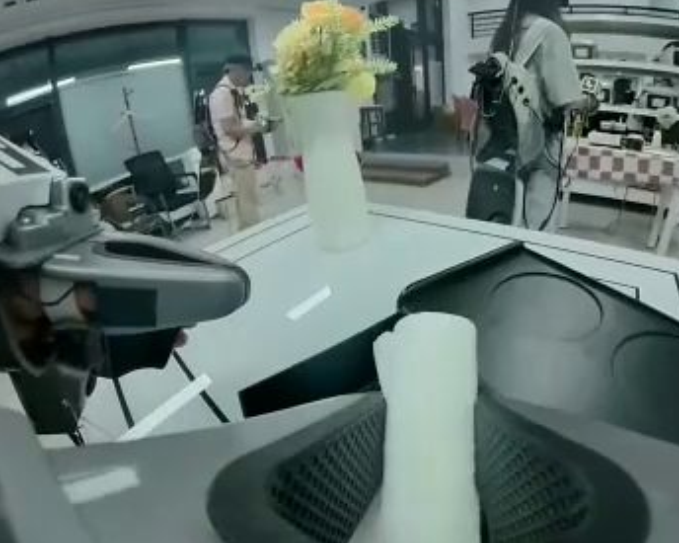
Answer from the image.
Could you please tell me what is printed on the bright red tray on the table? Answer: The tray on the table is actually black rather than red, and no print is plain to see on it.
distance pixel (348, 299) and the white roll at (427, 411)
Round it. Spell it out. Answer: twenty-eight centimetres
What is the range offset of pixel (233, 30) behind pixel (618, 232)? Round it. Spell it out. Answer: two hundred sixteen centimetres
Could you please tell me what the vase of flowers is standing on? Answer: The vase of flowers is standing on a white table.
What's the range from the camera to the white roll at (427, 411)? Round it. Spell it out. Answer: eight centimetres
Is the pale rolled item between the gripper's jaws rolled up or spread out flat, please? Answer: Rolled up.
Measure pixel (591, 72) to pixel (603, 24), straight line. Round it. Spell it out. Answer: fifty centimetres
